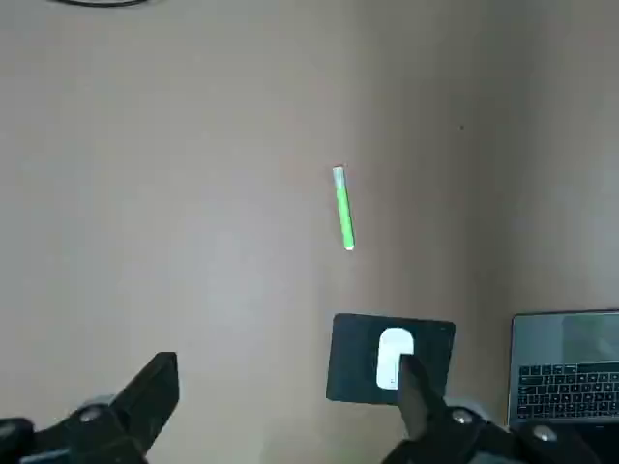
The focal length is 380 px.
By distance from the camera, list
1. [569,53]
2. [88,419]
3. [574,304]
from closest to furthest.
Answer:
[88,419] → [569,53] → [574,304]

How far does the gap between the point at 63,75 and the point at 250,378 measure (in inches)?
22.52

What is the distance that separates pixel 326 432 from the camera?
0.669 meters

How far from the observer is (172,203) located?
604 millimetres

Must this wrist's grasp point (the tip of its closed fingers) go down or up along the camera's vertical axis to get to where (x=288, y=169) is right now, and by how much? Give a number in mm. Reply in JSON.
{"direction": "up", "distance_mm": 158}

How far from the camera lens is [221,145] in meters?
0.589

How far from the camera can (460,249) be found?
2.020 ft

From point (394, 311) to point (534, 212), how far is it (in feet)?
0.917

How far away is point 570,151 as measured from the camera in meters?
0.589

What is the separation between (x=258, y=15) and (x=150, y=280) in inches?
17.81

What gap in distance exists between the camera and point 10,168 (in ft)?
1.951

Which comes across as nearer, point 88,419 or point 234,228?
point 88,419

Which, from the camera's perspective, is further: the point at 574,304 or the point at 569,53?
the point at 574,304

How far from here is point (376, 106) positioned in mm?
579

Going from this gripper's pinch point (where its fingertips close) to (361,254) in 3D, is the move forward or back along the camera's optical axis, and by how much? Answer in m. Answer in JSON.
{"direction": "forward", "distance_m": 0.461}

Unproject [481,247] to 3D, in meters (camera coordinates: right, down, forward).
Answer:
(0.279, 0.017, 0.615)

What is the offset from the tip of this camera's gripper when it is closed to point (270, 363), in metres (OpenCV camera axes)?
(-0.062, 0.169, 0.493)

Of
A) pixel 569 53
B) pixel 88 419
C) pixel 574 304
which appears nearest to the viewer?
pixel 88 419

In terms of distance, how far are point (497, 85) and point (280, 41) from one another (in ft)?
1.112

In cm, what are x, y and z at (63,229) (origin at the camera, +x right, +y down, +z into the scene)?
(-40.7, -1.3, 61.1)

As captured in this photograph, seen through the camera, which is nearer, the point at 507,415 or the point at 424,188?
the point at 424,188

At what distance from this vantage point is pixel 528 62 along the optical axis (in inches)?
22.35

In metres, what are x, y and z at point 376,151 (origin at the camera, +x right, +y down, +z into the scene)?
(0.103, -0.136, 0.591)

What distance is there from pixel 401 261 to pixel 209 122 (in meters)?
0.380

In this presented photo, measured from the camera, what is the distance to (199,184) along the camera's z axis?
23.58 inches

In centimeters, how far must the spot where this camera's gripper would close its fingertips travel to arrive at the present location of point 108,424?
7.6

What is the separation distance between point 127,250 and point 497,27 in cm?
67.8
